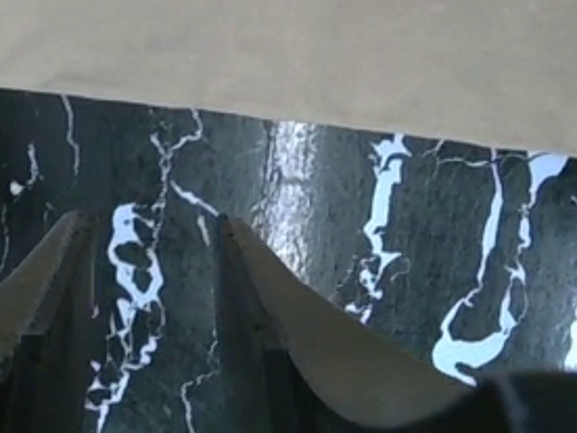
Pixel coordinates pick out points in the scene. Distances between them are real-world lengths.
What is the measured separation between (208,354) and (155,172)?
0.244 feet

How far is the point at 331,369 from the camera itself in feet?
0.275

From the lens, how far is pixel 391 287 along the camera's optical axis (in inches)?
11.44

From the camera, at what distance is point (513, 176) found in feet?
0.869

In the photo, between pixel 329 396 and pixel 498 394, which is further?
pixel 329 396

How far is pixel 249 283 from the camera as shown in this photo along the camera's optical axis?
110mm

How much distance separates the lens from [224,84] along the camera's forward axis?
29.1 cm

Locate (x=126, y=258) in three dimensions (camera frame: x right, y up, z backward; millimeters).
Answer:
(-66, -17, -329)

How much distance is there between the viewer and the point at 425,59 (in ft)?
0.863

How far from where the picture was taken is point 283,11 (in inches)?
10.83

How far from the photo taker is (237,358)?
115 mm

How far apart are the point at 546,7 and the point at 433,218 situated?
0.074m

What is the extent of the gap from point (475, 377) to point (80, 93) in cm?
17.6

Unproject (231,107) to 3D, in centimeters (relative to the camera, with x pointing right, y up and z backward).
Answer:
(-2.1, 3.9, -29.2)

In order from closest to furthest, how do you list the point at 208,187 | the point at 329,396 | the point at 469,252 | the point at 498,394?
the point at 498,394, the point at 329,396, the point at 469,252, the point at 208,187

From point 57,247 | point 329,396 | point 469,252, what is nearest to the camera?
point 329,396

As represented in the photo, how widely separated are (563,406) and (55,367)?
0.073 meters

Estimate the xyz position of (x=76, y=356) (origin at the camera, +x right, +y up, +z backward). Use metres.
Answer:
(-0.032, -0.021, -0.123)

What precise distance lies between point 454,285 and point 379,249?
2.6 cm

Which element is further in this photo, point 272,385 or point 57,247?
point 57,247

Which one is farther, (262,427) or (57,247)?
(57,247)

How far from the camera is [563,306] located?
0.271 meters

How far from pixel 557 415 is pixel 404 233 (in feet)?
0.814
